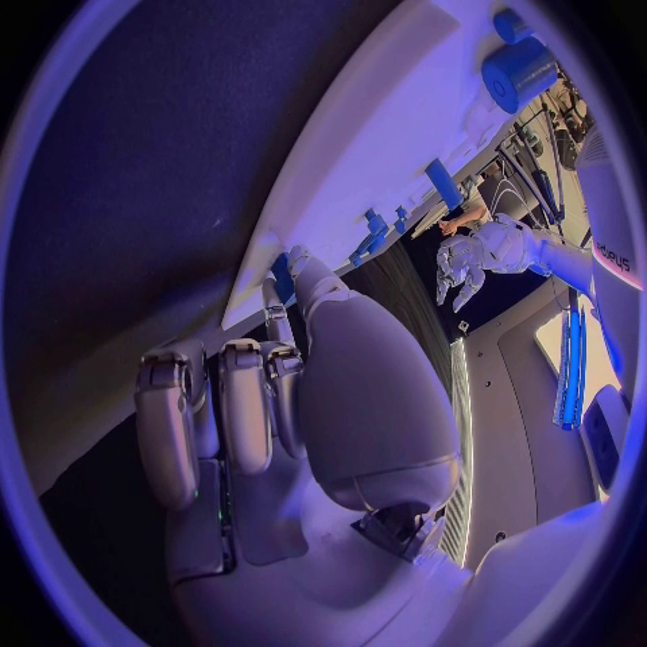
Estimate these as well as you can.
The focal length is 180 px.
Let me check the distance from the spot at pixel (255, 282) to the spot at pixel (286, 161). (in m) Approximately 0.086 m.
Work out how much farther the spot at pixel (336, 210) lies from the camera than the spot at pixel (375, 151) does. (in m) The spot at pixel (336, 210) is 0.030 m farther back.
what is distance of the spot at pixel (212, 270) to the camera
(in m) I'd estimate 0.094 m.
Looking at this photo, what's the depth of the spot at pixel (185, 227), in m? The camera is 0.058 m from the spot at pixel (185, 227).
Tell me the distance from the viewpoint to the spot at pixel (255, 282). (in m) I'd estimate 0.139 m.
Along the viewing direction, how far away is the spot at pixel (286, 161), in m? Close to 0.067 m.
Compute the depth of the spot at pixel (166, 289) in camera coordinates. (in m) I'd say 0.074 m.
